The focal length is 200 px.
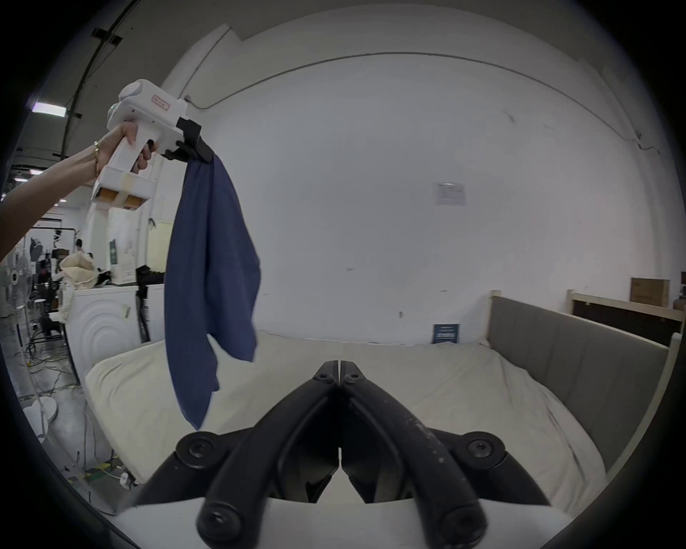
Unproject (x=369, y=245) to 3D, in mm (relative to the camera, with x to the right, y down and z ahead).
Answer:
(170, -192, 1276)

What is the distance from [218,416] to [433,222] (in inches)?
56.25

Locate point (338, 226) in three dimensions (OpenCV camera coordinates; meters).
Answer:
(-0.031, -0.321, 1.320)

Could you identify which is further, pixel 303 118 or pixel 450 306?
pixel 303 118

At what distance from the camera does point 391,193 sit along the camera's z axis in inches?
48.64

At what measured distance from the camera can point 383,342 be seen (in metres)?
1.261

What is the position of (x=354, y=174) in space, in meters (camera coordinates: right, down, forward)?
(0.078, -0.689, 1.286)

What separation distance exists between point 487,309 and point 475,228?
1.738 ft

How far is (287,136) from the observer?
140.1 cm

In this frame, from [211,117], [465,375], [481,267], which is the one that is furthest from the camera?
[211,117]

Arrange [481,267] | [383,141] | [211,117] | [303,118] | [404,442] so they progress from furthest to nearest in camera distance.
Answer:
[211,117]
[303,118]
[383,141]
[481,267]
[404,442]

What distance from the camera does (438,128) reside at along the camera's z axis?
3.715 feet

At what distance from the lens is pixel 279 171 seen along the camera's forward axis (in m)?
1.417

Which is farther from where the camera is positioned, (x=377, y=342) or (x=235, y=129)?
(x=235, y=129)

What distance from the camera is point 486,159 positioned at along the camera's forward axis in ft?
3.491

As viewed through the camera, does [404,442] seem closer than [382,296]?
Yes

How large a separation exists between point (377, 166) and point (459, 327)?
1.204m

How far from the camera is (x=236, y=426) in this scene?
0.420 meters

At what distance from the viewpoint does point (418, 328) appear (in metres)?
1.212

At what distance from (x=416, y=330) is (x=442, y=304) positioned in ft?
0.757

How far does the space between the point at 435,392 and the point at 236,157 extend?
2228 mm

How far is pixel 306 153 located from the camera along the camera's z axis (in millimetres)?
1364

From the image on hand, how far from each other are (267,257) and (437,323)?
1.272 m
